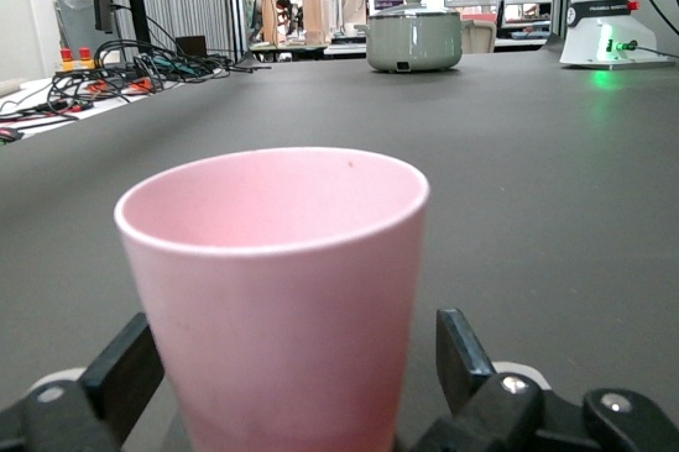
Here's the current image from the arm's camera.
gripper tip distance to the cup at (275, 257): 91 millimeters.
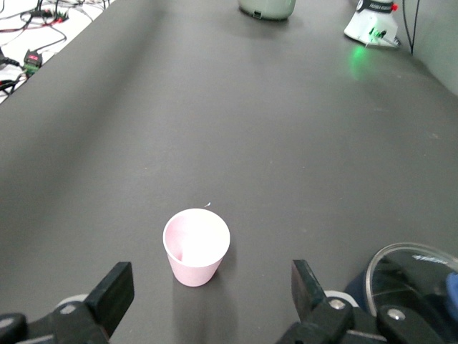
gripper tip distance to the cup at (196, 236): 199 millimeters.
